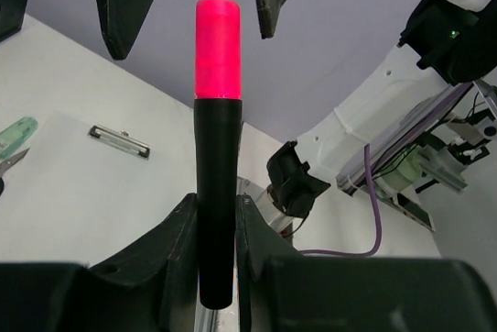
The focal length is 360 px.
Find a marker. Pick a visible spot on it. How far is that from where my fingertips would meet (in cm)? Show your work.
Where the fingertips would meet: at (217, 201), depth: about 14.9 cm
Marker: at (217, 83), depth: about 11.8 cm
Ahead = object depth - fingertip depth = 11.8 - 14.9 = -3.1 cm
Right of the fingertips: about 0.1 cm
Down from the fingertips: about -4.2 cm
Straight-line distance = sqrt(ahead^2 + right^2 + down^2) = sqrt((-3.1)^2 + 0.1^2 + (-4.2)^2) = 5.2 cm
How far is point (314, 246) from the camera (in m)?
0.66
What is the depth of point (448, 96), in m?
0.68
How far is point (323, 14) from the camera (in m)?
0.67
